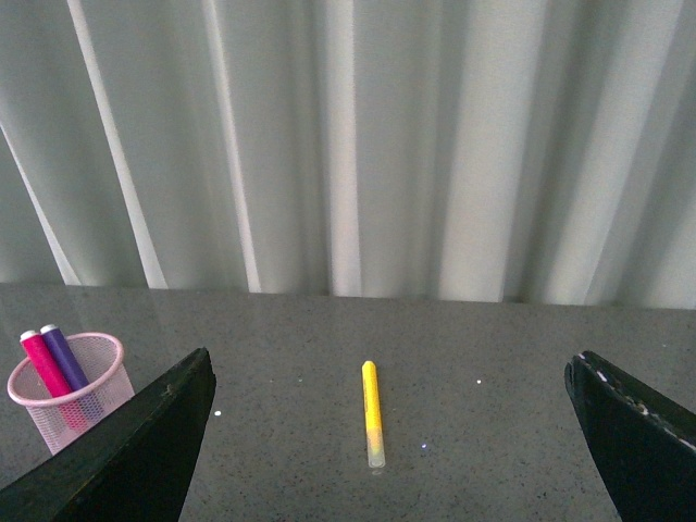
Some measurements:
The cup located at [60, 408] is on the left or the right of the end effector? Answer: Looks like left.
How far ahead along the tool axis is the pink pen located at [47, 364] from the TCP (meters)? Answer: Around 0.210 m to go.
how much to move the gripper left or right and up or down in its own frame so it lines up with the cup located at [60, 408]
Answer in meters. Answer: The gripper should go 0.244 m to the left and 0.207 m down.
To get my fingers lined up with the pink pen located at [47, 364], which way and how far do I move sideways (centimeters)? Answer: Should be 27.7 cm to the left.
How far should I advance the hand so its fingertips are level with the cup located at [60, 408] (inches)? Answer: About 6.6 in, forward only.
